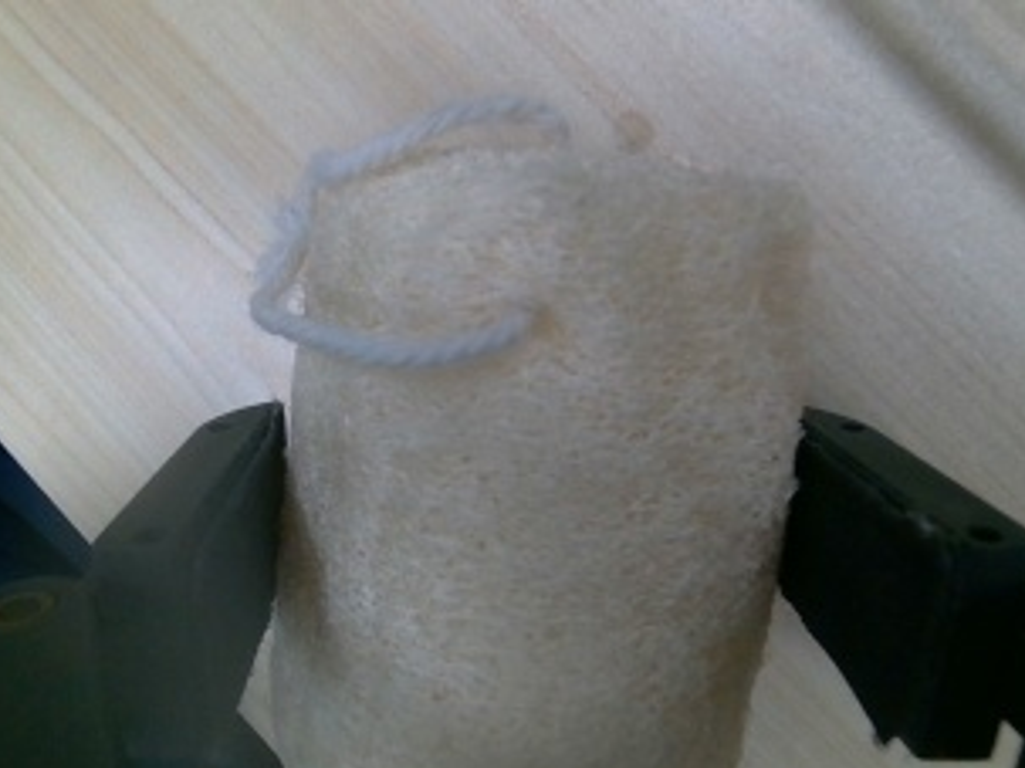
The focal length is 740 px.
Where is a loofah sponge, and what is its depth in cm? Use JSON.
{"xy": [539, 509], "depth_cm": 7.2}
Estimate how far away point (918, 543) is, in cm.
6.8
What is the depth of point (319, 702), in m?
0.08
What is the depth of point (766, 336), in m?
0.07
